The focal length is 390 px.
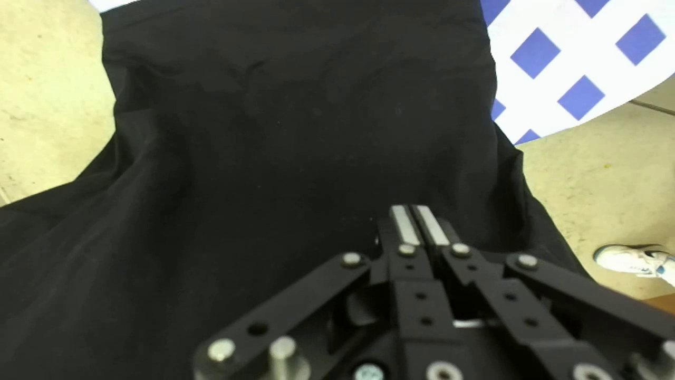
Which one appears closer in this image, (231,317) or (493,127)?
(231,317)

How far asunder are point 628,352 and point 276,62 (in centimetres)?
39.6

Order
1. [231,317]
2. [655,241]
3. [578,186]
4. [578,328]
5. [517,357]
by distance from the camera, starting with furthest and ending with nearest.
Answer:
[655,241], [578,186], [231,317], [578,328], [517,357]

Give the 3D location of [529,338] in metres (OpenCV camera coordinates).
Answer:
(0.041, 0.032, 0.083)

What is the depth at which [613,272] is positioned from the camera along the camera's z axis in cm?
175.4

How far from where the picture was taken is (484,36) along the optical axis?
1.322 ft

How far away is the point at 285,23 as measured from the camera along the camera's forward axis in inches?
16.14

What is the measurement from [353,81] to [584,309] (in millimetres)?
315

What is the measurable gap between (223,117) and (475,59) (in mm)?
261

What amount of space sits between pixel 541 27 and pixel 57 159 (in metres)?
1.554

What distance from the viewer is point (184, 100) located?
0.393 meters

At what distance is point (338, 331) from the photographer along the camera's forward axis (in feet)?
0.397

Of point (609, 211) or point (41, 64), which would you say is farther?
point (609, 211)

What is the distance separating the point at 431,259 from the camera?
138 millimetres

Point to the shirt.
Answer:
[295,132]

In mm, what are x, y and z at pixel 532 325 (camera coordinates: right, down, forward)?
(44, 31, 88)

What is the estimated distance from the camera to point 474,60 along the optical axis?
39.7cm

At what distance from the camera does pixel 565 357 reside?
0.076 metres
